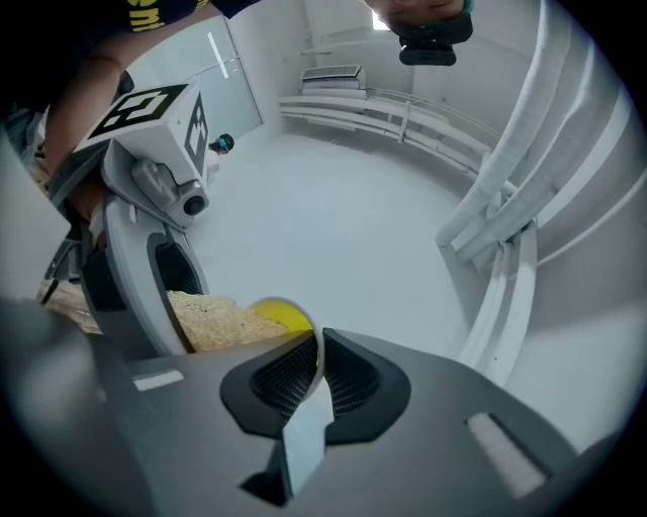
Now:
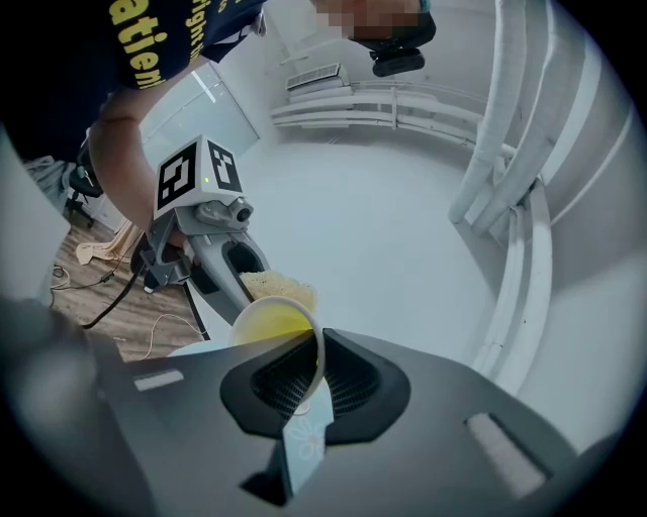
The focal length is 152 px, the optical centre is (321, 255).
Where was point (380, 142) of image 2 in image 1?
[382, 153]
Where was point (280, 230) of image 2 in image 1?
[264, 222]
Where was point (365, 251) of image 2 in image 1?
[347, 260]
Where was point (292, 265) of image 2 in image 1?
[270, 261]
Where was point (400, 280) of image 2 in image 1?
[378, 295]
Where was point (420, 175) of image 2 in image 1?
[415, 193]
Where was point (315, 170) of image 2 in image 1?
[312, 167]
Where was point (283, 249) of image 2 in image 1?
[263, 243]
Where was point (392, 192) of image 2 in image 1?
[385, 205]
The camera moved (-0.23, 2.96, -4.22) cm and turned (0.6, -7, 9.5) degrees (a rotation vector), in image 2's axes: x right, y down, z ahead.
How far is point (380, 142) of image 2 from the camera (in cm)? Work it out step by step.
Same point in image 1: (382, 153)
Lens distortion: too large to triangulate
Depth by eye: about 143.1 cm
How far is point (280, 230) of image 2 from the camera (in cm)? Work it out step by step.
Same point in image 1: (264, 222)
Lens distortion: small
Without the rotation = (264, 222) rotated by (-0.6, 7, -9.5) degrees = (280, 233)
Shift in y = 233 - 230 = 3 px, too small to triangulate
Depth by eye: about 133.0 cm
